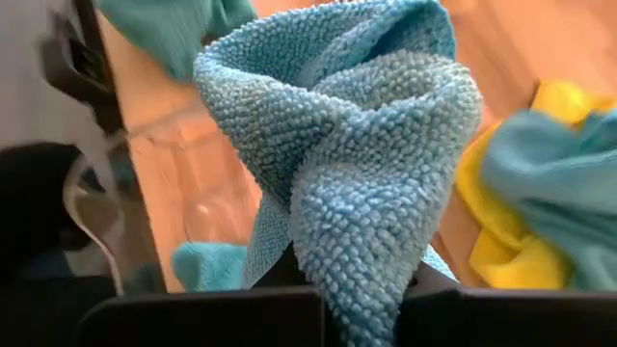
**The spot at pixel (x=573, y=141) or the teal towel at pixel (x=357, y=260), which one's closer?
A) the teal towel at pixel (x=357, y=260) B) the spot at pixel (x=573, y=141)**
A)

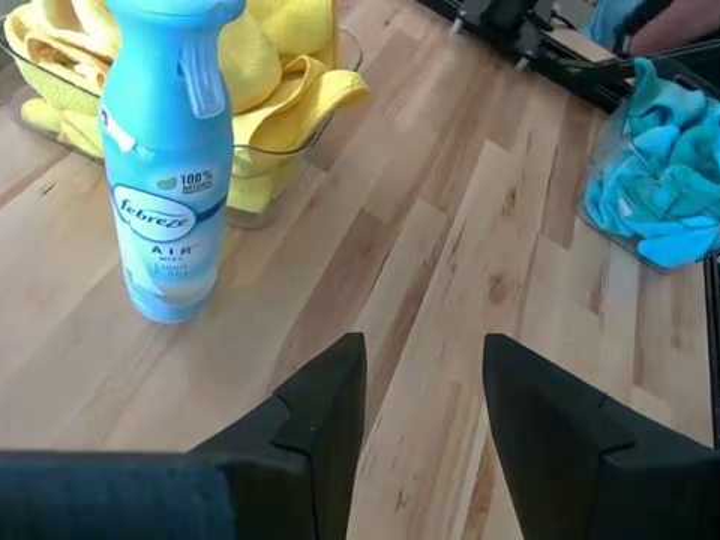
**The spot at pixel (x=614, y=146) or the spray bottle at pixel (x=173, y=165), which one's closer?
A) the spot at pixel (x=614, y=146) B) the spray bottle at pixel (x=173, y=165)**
B)

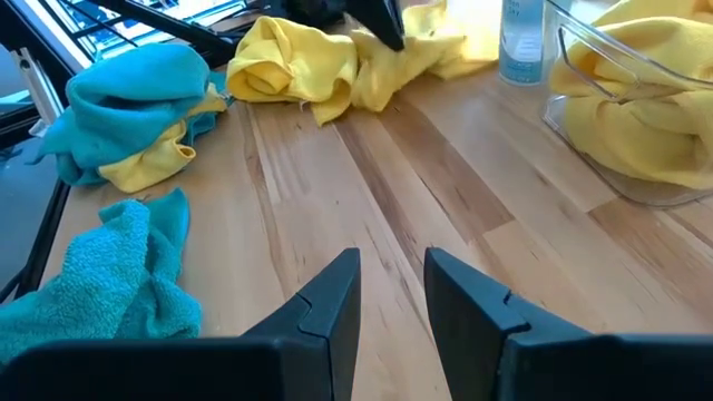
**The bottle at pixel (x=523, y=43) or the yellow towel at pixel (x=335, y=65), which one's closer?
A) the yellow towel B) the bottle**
B)

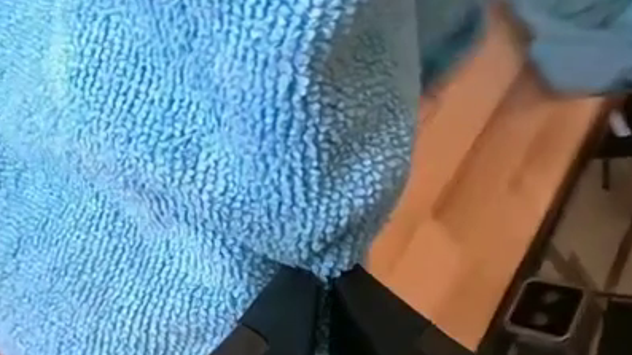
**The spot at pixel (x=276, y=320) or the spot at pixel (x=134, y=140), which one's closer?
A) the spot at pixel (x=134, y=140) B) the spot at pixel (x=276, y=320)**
B)

